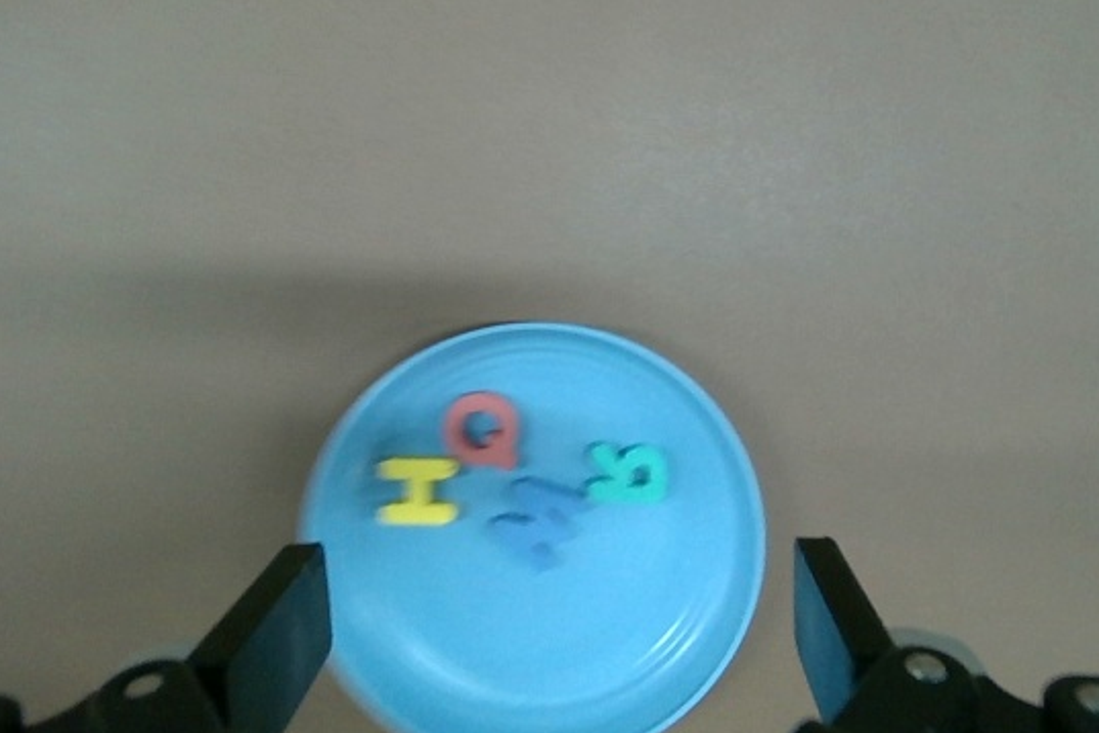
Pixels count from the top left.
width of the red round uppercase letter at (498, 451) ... 3 centimetres
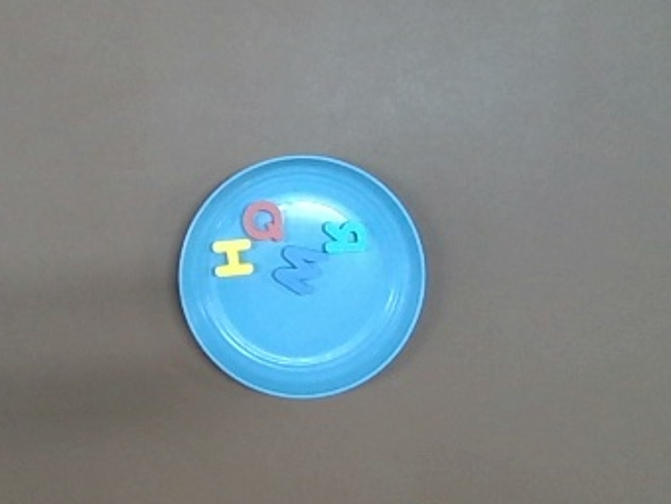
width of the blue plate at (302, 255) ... 19 centimetres
